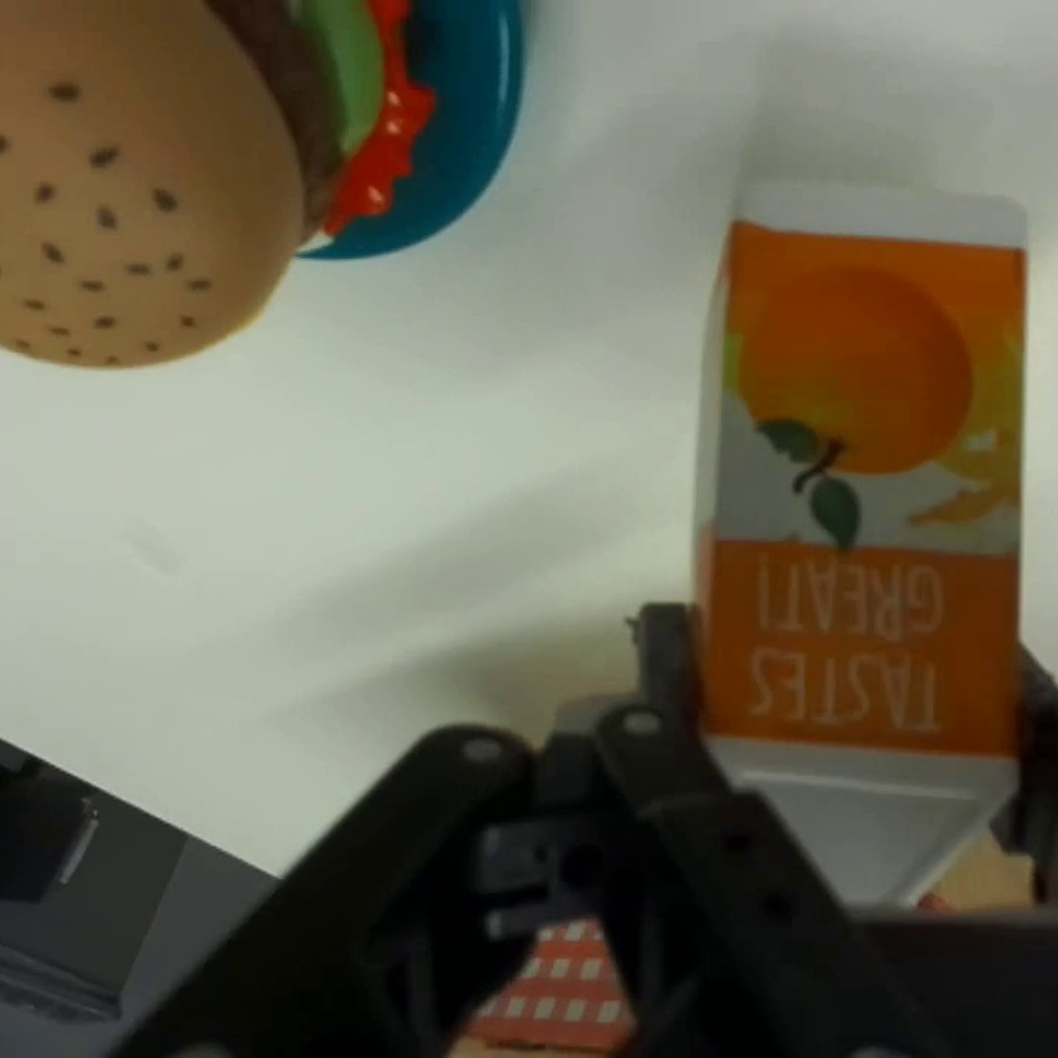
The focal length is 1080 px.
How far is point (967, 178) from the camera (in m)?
0.165
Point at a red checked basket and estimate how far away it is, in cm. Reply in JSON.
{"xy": [562, 985], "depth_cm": 26.0}
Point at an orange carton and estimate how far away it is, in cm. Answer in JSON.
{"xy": [870, 440], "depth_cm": 14.1}
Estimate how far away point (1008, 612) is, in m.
0.138
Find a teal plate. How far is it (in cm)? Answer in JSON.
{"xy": [481, 132], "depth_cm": 16.7}
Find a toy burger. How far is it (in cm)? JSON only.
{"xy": [44, 175], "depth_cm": 11.8}
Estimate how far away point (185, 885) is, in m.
2.412
